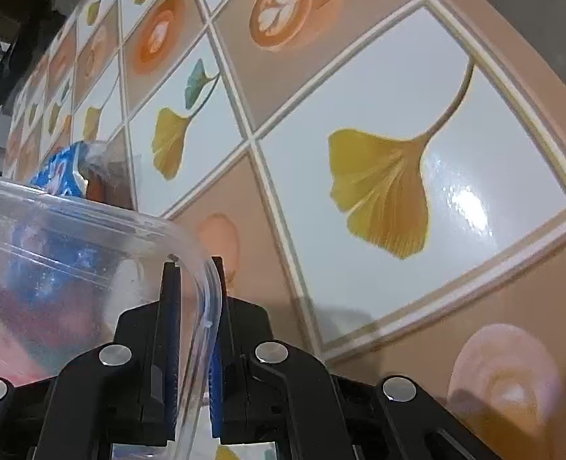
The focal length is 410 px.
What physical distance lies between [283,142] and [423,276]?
78 mm

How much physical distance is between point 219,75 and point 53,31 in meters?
1.26

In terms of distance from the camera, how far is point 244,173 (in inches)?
6.79

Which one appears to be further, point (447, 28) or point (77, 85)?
point (77, 85)

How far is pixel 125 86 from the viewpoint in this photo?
272 millimetres

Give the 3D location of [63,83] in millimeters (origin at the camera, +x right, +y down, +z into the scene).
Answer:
(-247, -166, 395)

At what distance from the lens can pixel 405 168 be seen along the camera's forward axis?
124 millimetres

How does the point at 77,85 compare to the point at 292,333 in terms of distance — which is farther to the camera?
the point at 77,85

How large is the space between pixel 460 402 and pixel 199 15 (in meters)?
0.24

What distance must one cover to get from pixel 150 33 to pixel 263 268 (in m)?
0.21

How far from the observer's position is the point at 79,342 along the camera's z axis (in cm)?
12.6

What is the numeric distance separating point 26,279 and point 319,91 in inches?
5.10

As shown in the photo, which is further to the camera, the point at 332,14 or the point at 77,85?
the point at 77,85

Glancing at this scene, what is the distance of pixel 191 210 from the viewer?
0.633 ft

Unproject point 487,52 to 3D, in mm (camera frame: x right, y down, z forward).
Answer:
(68, -52, 110)

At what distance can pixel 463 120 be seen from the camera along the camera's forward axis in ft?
0.37

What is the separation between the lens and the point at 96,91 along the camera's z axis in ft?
1.03

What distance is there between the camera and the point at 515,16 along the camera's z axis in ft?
1.64

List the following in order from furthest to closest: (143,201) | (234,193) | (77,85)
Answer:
(77,85)
(143,201)
(234,193)

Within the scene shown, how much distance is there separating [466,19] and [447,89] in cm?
2.8

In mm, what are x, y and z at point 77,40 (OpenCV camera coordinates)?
(-236, -222, 398)

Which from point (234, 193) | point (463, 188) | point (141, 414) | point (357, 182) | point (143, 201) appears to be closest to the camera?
point (141, 414)

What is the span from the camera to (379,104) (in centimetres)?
13.4
